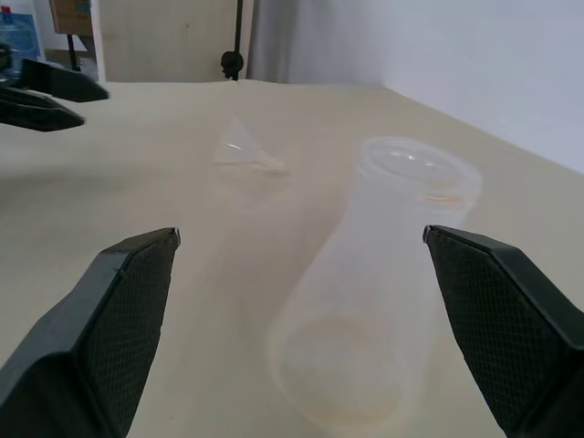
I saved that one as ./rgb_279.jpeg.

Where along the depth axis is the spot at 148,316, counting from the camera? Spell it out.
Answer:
Eight centimetres.
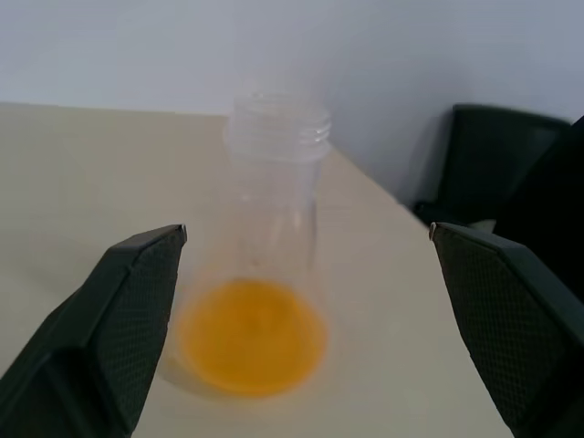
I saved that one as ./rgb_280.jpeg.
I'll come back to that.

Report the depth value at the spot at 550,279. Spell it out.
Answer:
Seven centimetres.
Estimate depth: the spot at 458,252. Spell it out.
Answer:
Nine centimetres.
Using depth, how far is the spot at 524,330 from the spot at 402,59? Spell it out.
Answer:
Eighty-six centimetres.
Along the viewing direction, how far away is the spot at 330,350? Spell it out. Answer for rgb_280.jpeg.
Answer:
Twenty-four centimetres.
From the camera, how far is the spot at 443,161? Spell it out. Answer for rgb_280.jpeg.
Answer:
Ninety-six centimetres.
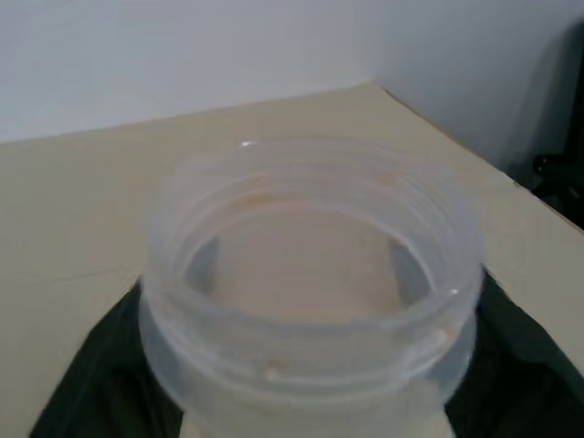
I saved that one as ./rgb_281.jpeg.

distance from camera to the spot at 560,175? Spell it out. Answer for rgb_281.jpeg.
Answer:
Eighty-three centimetres.
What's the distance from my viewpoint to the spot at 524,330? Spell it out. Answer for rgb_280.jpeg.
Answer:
Six centimetres.
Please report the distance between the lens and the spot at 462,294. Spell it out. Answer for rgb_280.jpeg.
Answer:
Eight centimetres.
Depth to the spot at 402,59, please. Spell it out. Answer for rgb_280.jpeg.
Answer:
Eighty-one centimetres.
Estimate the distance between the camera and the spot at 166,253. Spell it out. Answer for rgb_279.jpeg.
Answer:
Nine centimetres.
